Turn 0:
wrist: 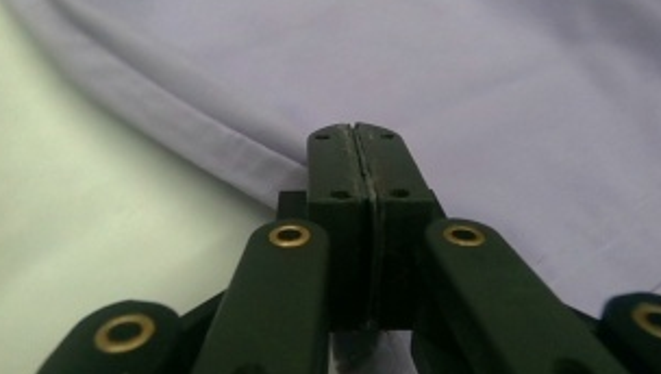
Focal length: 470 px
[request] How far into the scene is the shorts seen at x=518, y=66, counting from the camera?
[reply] About 7.1 inches
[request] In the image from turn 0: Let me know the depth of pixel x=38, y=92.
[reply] About 5.9 inches
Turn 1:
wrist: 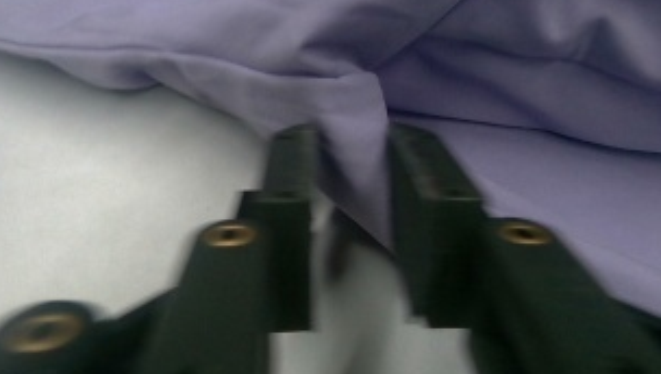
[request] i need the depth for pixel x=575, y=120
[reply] About 4.6 inches
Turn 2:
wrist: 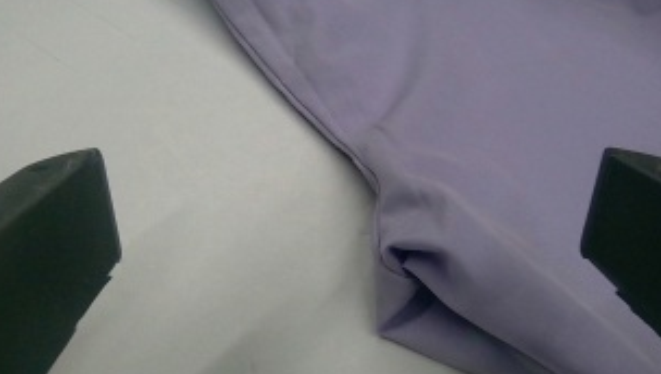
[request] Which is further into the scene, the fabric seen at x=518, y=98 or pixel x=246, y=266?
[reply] The fabric seen at x=518, y=98
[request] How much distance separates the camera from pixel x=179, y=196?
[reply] About 5.7 inches
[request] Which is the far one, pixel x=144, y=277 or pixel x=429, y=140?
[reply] Pixel x=429, y=140
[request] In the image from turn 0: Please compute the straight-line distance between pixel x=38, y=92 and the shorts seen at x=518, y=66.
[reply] About 6.6 inches
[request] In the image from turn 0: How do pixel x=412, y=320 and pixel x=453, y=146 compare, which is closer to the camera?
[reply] Pixel x=412, y=320
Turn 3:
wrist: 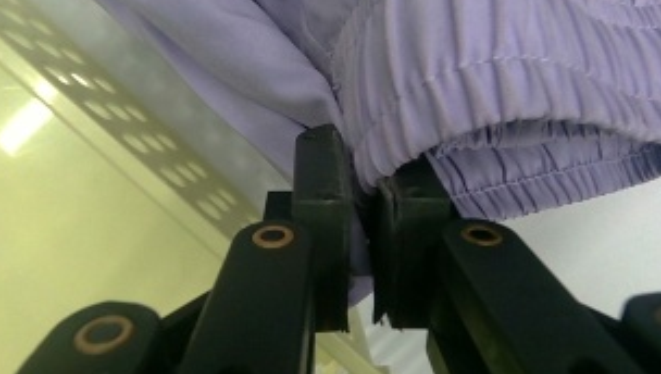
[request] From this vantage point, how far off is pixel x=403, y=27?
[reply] About 3.7 inches
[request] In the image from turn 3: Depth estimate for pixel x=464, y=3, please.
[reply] About 3.5 inches
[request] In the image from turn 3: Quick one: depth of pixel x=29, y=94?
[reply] About 7.6 inches
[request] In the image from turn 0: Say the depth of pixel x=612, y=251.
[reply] About 5.4 inches
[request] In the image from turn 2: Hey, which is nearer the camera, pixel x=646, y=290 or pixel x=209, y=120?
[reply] Pixel x=646, y=290
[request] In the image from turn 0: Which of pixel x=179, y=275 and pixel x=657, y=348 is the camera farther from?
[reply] Pixel x=179, y=275
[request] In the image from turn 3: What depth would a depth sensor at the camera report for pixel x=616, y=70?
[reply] About 3.8 inches
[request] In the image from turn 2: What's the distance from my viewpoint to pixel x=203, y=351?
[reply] About 4.5 inches
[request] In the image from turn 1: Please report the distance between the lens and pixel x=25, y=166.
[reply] About 4.8 inches
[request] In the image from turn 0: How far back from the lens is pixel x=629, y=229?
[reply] About 5.5 inches
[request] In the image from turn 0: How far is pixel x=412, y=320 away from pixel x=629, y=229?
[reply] About 3.5 inches
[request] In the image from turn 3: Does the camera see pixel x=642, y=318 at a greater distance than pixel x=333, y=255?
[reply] Nope
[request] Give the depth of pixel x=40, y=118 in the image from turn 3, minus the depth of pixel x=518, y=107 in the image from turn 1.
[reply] 3.0 inches
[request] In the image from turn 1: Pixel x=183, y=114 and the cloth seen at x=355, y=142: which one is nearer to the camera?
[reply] The cloth seen at x=355, y=142
